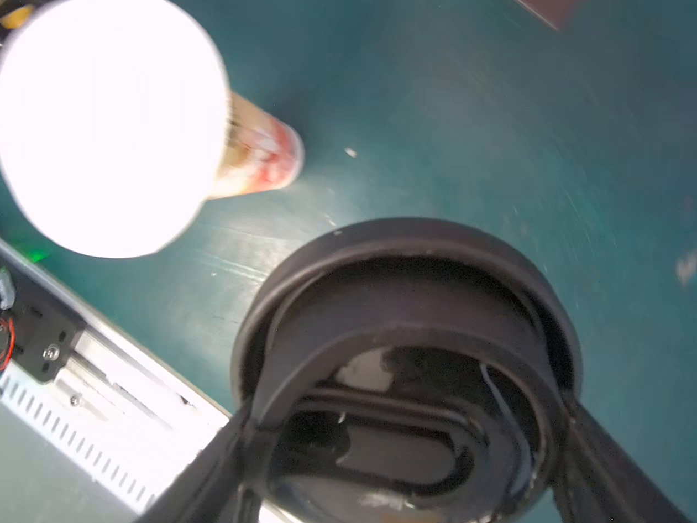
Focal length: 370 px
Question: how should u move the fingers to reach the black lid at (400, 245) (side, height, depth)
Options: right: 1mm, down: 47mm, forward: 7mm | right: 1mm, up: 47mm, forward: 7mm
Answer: right: 1mm, up: 47mm, forward: 7mm

